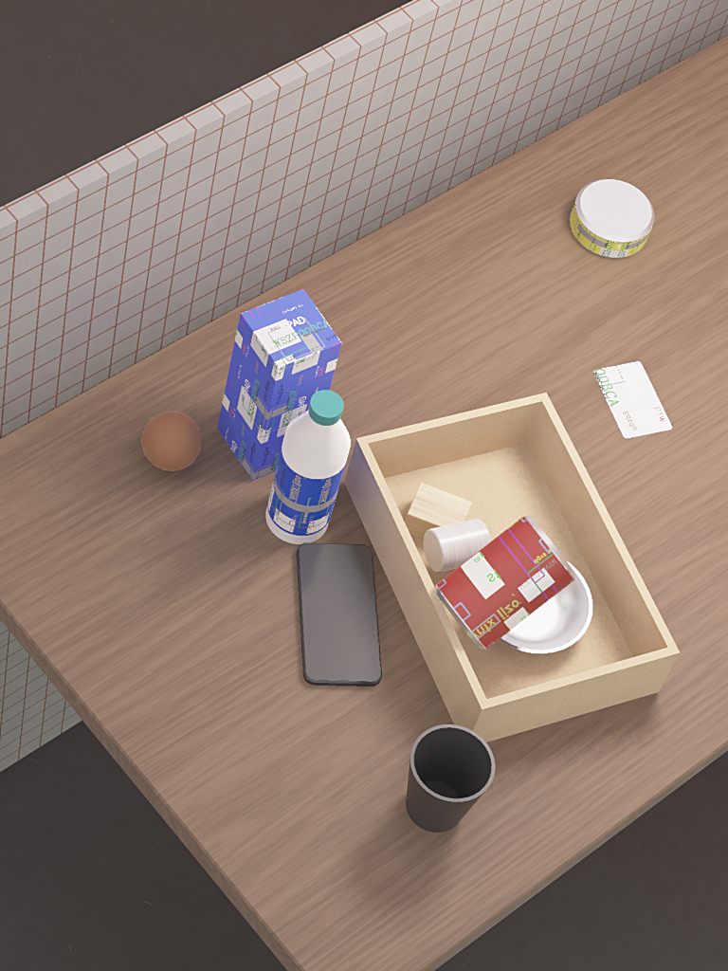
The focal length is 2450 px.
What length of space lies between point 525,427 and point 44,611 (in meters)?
0.507

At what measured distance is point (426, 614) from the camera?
87.90 inches

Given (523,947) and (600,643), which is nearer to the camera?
(600,643)

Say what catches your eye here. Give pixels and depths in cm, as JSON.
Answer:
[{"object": "card", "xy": [632, 399], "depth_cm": 247.1}, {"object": "bottle", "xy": [309, 471], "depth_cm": 221.0}]

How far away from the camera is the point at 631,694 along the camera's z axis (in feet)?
7.430

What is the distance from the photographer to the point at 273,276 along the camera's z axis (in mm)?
2606

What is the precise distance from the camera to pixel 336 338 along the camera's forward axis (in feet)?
7.279

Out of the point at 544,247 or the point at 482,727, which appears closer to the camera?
the point at 482,727

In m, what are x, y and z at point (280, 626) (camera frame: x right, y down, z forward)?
(-0.077, 0.130, 2.257)

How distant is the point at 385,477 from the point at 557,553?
9.90 inches

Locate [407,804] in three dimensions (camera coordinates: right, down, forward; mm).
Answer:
(38, 282, 2165)

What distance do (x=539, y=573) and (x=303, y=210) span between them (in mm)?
560

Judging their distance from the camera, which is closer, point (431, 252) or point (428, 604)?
point (428, 604)

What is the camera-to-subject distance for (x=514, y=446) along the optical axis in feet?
7.911

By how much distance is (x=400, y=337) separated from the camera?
2467mm

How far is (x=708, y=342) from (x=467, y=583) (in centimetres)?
49.5

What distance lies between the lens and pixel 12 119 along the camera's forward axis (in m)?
3.726

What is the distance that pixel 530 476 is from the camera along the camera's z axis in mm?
2394
